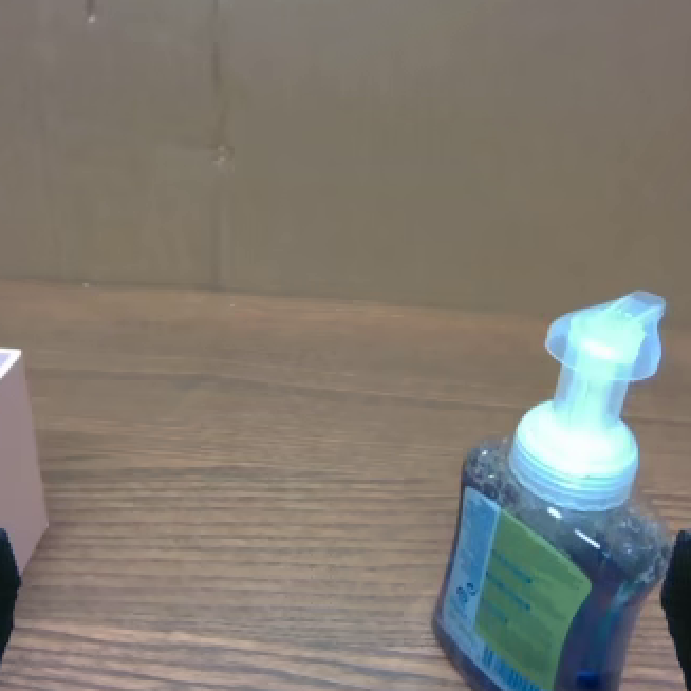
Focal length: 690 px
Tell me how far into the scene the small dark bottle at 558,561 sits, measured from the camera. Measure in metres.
~0.232 m.
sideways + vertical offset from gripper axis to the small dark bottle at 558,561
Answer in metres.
0.077 m right / 0.100 m down.
